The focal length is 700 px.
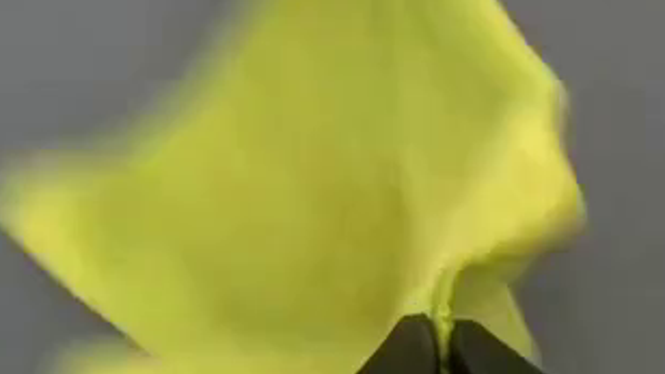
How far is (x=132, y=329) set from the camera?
27.3 cm

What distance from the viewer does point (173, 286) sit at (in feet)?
0.914

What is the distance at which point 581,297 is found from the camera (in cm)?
28.6

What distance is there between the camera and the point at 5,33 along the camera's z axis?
1.266 ft

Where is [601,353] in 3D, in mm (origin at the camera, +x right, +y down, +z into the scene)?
(108, 67, 270)

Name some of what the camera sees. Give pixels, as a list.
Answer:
- towel [439,297]

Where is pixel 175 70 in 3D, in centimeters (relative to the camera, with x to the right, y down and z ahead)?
(-7.9, -5.9, 36.8)

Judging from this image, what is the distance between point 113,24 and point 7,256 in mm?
145

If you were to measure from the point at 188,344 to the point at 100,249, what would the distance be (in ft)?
0.187

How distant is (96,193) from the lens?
0.303 metres

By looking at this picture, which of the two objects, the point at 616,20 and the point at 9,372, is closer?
the point at 9,372

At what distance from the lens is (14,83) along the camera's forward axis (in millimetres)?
364

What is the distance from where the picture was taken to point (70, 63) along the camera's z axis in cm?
37.2

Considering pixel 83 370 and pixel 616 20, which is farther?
pixel 616 20

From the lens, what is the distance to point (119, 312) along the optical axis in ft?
0.909

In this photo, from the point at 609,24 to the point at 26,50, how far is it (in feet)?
1.023

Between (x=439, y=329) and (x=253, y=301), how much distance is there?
178 millimetres
